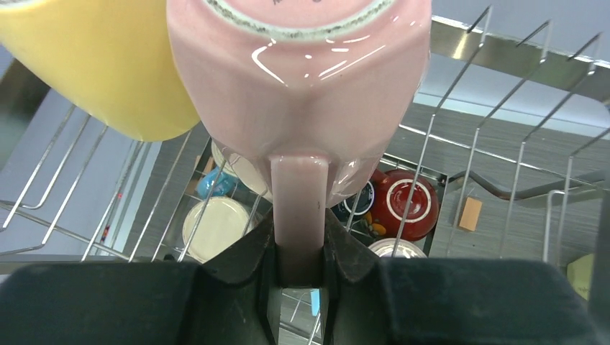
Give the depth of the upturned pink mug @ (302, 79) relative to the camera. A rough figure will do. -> Looks like 0.08 m.
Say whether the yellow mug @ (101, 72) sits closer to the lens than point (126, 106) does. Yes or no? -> Yes.
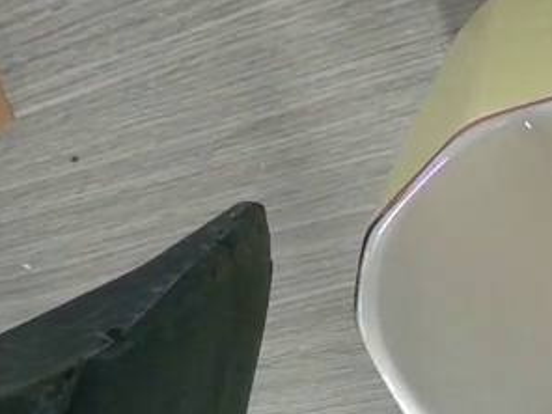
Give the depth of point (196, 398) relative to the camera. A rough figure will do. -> Looks like 0.11 m.
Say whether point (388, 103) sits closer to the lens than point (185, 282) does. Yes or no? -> No.
